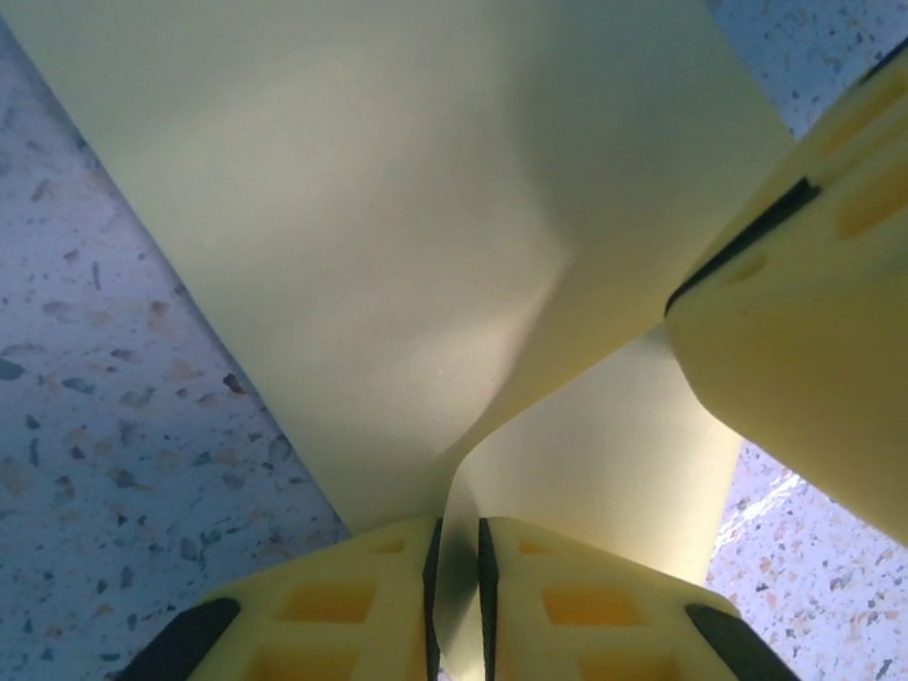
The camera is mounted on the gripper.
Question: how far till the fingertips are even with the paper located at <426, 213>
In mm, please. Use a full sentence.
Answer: The forward distance from the fingertips along the approach axis to the paper located at <426, 213> is 19 mm.

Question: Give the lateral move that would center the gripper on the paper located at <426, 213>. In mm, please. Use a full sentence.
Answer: The left-right offset of the paper located at <426, 213> with respect to the end effector is 6 mm to the left.

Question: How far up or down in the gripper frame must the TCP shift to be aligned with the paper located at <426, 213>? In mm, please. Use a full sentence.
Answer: The up/down move of the end effector in its own frame that lines it up with the paper located at <426, 213> is 51 mm up.

